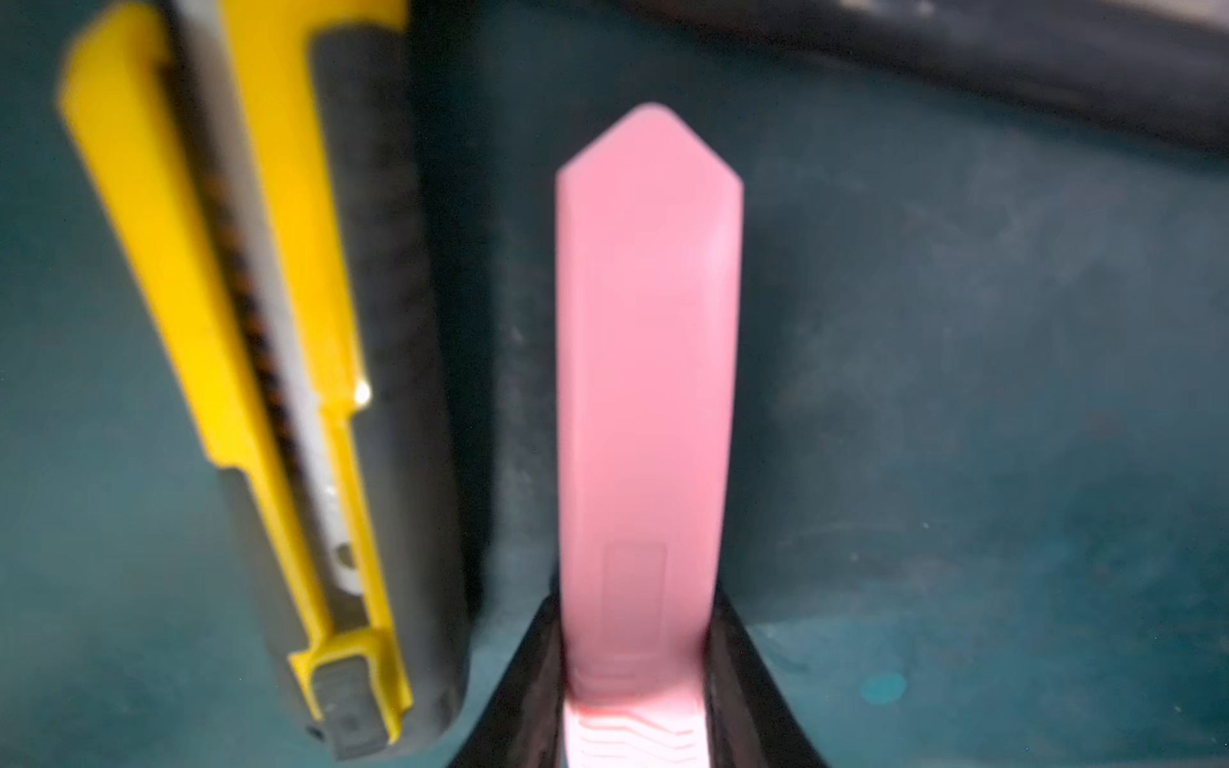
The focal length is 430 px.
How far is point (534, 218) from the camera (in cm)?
6.5
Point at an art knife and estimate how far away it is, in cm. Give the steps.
Pixel: (648, 372)
Endpoints: (557, 436), (730, 436)
Apparent size = 730 - 557 = 173 px
True size ~ 2.7 cm
Distance from the camera = focal length * true size / apparent size = 430 * 2.7 / 173 = 6.7 cm
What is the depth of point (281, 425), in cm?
5.7
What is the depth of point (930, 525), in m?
0.085
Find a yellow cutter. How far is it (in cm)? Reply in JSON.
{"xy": [280, 372], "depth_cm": 5.4}
